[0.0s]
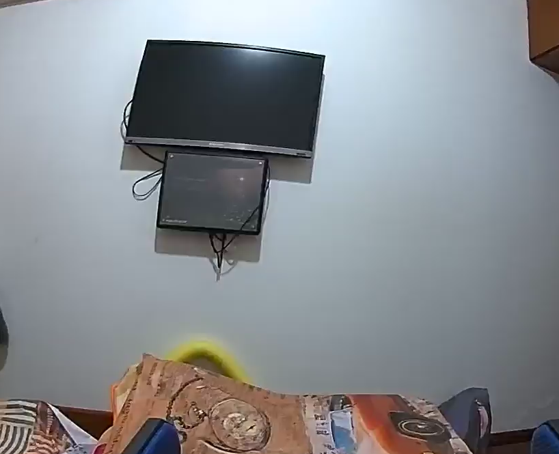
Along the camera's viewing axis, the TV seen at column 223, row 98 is 1.57 meters out.
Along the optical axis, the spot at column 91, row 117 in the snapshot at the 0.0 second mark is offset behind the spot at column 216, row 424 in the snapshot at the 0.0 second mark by 0.83 meters.
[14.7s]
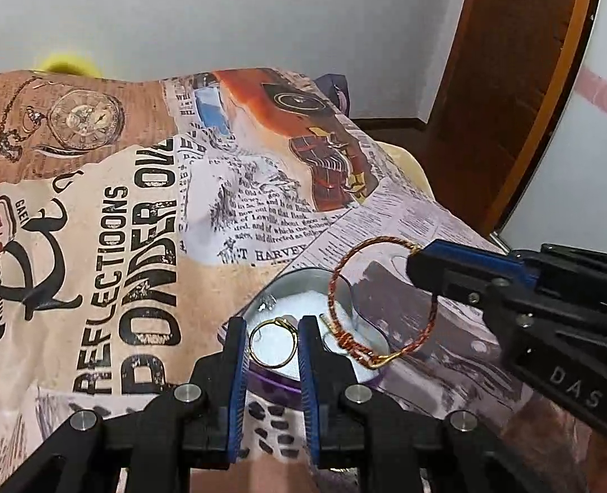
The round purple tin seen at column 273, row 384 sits 0.19 meters from the camera.
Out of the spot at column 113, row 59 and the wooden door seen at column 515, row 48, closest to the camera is the spot at column 113, row 59.
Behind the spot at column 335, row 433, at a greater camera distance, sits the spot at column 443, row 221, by 0.31 meters.
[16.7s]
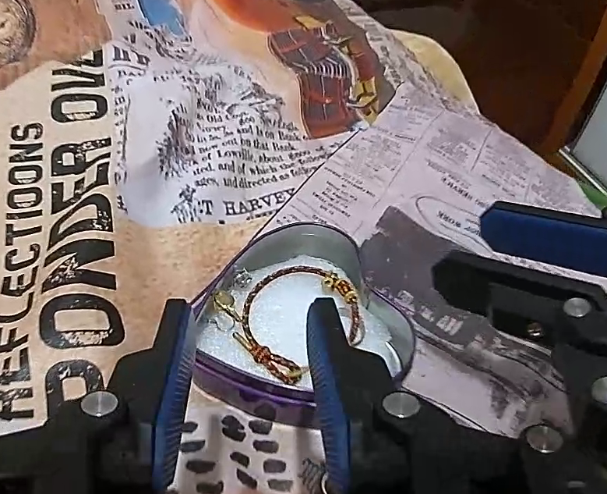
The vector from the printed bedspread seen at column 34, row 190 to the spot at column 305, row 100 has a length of 0.22 meters.
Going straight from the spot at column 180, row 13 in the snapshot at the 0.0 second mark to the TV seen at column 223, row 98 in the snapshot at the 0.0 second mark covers 0.50 meters.
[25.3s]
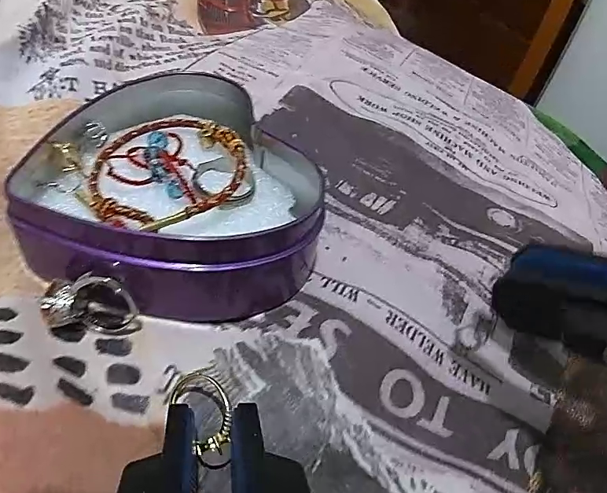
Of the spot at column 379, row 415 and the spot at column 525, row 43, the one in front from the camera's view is the spot at column 379, row 415.
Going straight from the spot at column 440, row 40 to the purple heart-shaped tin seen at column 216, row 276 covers 2.15 meters.
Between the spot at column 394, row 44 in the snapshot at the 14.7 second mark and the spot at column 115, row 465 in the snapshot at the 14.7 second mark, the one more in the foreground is the spot at column 115, row 465 in the snapshot at the 14.7 second mark.
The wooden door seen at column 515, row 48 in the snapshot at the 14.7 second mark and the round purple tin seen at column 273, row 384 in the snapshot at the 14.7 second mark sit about 2.04 meters from each other.
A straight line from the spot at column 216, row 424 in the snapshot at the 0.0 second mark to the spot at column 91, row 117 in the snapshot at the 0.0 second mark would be 1.36 meters long.
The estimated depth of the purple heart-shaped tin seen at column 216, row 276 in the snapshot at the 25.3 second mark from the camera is 0.13 meters.
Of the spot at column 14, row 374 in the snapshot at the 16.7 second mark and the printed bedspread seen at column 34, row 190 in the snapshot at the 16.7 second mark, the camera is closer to the spot at column 14, row 374 in the snapshot at the 16.7 second mark.
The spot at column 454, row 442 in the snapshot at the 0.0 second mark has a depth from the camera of 0.76 meters.
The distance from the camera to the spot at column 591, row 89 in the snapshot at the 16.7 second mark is 1.05 meters.
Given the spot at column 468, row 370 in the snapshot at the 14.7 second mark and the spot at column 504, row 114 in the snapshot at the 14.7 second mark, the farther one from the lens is the spot at column 504, row 114 in the snapshot at the 14.7 second mark.
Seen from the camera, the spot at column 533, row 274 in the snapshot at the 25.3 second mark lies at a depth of 0.12 meters.
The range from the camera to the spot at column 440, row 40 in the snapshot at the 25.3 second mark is 1.96 meters.
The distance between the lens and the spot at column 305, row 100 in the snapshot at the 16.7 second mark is 0.38 meters.
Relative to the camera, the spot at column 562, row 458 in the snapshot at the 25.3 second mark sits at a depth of 0.13 meters.
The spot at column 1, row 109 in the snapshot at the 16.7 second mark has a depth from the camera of 0.28 meters.
